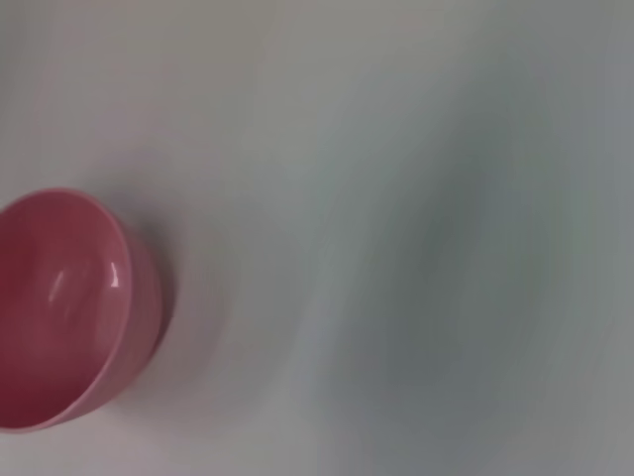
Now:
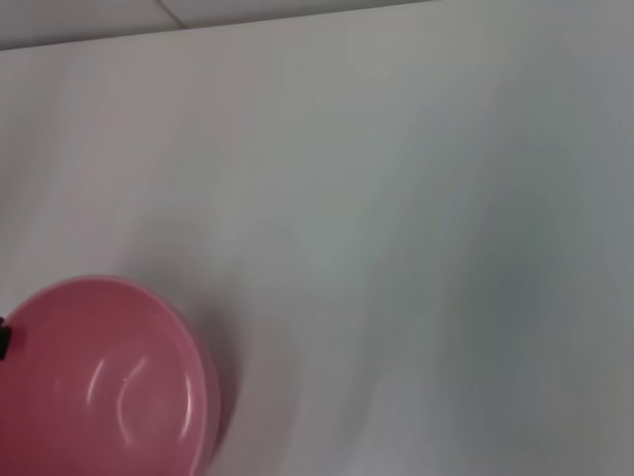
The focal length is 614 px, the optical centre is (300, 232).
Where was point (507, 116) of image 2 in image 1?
[519, 76]
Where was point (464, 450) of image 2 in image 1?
[451, 394]
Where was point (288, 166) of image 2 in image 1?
[295, 110]
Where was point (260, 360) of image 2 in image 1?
[258, 301]
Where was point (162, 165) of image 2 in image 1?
[162, 98]
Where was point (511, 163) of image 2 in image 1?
[519, 123]
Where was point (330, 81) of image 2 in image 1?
[342, 25]
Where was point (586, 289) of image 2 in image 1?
[580, 250]
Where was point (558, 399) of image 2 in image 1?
[544, 351]
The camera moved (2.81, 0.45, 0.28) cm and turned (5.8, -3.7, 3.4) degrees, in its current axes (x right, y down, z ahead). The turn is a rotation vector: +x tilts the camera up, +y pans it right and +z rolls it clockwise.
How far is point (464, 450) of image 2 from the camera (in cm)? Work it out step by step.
Same point in image 1: (451, 394)
Lens distortion: small
With the camera's turn undone = (451, 394) rotated by (-5.8, 3.7, -3.4) degrees = (511, 455)
Parallax in x = 511 - 464 = 47 px
Pixels from centre = 511 - 300 = 211 px
Depth = (focal length · move right - pixels from centre · move ahead) / parallax = (614 · 2.81 - 211 · 0.28) / 47 = (1725.34 - 59.08) / 47 = 1666.26 / 47 = 35.5 cm
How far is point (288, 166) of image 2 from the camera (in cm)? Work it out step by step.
Same point in image 1: (295, 110)
Lens distortion: small
With the camera's turn undone = (295, 110) rotated by (-5.8, 3.7, -3.4) degrees = (329, 173)
Parallax in x = 329 - 288 = 41 px
Pixels from centre = 329 - 300 = 29 px
Depth = (focal length · move right - pixels from centre · move ahead) / parallax = (614 · 2.81 - 29 · 0.28) / 41 = (1725.34 - 8.12) / 41 = 1717.22 / 41 = 41.9 cm
